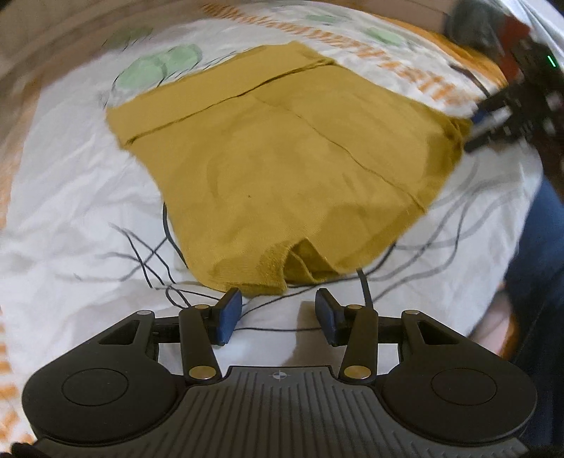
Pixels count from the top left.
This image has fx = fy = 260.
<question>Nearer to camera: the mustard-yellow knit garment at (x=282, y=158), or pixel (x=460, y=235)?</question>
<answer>pixel (x=460, y=235)</answer>
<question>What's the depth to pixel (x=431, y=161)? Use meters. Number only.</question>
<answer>0.270</answer>
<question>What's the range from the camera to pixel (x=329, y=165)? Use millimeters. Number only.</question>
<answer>266</answer>
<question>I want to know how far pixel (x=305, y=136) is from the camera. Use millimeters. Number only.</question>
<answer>295</answer>
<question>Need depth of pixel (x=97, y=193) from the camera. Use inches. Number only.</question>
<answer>10.2</answer>
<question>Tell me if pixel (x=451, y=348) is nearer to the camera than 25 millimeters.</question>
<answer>no</answer>
